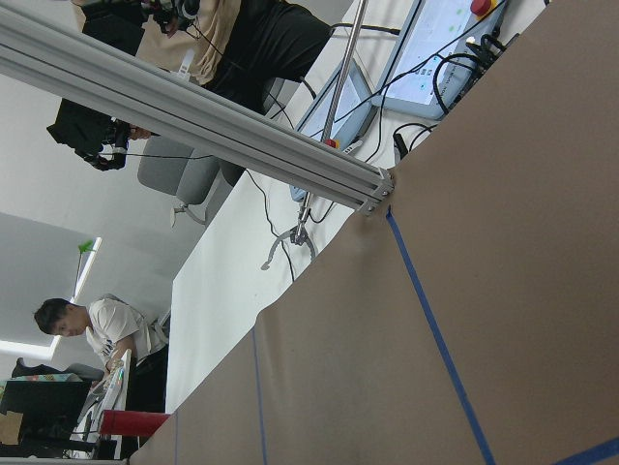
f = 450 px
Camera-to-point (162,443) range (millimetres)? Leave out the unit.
1128
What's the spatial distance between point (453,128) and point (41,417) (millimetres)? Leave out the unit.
2142
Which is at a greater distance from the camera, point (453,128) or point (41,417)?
point (41,417)
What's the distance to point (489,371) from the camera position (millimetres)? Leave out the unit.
431
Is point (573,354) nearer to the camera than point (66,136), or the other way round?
point (573,354)
